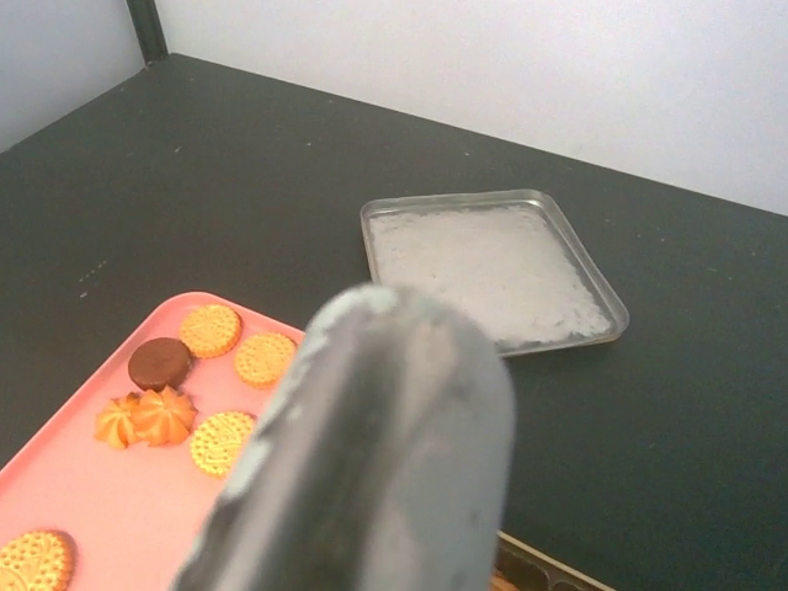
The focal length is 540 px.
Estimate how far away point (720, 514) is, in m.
0.32
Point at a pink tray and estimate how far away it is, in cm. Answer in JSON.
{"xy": [128, 499], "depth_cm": 34.0}
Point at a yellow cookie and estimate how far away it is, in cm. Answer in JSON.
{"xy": [31, 566], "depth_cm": 30.5}
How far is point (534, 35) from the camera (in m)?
0.52
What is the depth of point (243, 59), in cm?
75.6
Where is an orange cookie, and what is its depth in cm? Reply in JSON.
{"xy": [212, 325], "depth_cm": 41.8}
